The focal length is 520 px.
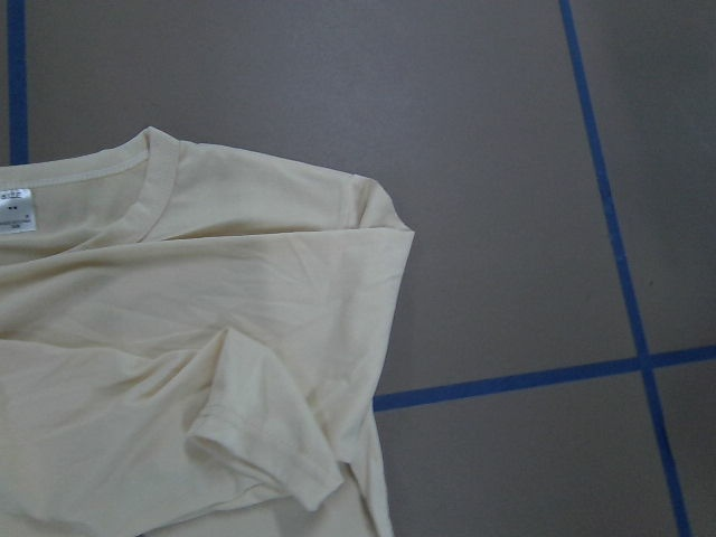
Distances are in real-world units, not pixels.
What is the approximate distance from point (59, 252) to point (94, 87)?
10.8cm

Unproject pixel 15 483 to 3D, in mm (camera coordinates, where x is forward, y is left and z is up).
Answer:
(270, 179, -111)

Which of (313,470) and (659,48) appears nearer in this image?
(313,470)

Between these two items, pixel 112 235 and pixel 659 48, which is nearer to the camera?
pixel 112 235

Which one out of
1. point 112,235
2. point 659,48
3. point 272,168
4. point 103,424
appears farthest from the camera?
point 659,48

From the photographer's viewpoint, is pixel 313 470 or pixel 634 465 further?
pixel 634 465

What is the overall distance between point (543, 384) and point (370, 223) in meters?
0.160

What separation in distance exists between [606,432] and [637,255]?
0.132 meters

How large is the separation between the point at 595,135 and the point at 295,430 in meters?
0.312

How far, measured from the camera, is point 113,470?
10.93 inches

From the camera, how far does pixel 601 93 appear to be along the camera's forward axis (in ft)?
1.352

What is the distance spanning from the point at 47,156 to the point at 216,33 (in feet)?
0.446

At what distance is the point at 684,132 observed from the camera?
42.2cm

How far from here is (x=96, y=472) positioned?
275 millimetres

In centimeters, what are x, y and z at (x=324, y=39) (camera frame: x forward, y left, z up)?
(37.0, 2.4, 16.5)

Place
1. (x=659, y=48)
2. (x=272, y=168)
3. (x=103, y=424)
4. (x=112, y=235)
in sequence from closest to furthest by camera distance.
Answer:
(x=103, y=424) → (x=112, y=235) → (x=272, y=168) → (x=659, y=48)

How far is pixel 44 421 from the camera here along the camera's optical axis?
28.2cm

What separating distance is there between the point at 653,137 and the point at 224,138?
0.333 meters

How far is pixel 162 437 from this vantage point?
0.288 metres

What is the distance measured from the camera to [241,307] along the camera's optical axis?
0.321 metres

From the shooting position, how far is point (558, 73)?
0.407 m

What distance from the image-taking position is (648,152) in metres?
0.410

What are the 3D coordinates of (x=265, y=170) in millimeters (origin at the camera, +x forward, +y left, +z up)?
(342, 61, 66)
